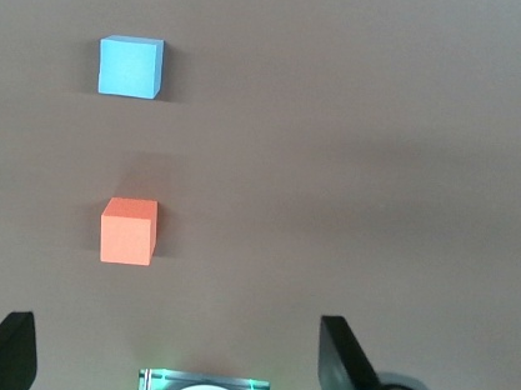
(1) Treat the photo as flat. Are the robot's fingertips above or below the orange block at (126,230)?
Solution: below
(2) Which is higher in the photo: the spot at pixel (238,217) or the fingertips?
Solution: the spot at pixel (238,217)
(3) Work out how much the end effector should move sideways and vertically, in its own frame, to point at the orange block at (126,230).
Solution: 91 millimetres to the left / 86 millimetres down
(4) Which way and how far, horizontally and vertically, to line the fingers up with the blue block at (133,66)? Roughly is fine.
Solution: 74 millimetres to the left / 106 millimetres up
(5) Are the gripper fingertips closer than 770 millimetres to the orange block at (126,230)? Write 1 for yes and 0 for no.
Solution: 1
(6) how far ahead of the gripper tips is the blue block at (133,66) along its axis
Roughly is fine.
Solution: 375 millimetres
